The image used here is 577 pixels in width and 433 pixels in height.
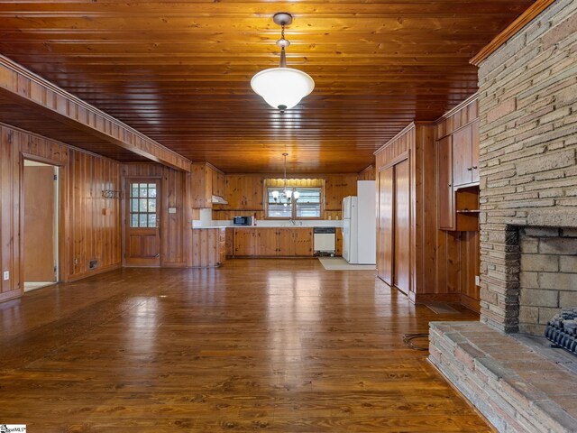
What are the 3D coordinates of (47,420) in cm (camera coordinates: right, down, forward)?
(-138, 117, 183)

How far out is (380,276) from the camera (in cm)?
582

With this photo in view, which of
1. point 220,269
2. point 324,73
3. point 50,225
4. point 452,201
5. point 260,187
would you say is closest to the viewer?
point 324,73

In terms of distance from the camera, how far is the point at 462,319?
3.52m

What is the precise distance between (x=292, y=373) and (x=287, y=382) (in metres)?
0.13

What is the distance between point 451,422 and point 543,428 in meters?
0.50

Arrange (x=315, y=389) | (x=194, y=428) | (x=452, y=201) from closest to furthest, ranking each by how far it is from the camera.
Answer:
(x=194, y=428) → (x=315, y=389) → (x=452, y=201)

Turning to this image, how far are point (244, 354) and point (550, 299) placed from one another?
230 cm

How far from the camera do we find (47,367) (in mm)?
2439

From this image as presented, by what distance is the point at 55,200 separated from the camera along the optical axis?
547cm

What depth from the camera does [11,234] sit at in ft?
14.8

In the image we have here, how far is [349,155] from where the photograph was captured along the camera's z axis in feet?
21.4

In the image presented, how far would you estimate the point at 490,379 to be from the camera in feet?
5.83

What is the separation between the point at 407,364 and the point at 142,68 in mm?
3274

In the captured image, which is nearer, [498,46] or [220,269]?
[498,46]

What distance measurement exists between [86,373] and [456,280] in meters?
4.20

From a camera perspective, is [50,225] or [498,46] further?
[50,225]

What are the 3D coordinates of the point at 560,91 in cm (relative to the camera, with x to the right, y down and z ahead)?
(153, -70, 180)

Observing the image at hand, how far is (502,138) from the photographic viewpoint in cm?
229

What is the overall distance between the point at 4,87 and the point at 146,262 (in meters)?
5.23

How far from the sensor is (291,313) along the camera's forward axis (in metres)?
3.79

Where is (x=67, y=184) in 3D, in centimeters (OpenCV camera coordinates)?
(-387, -56, 557)

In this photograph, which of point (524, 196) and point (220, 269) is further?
point (220, 269)
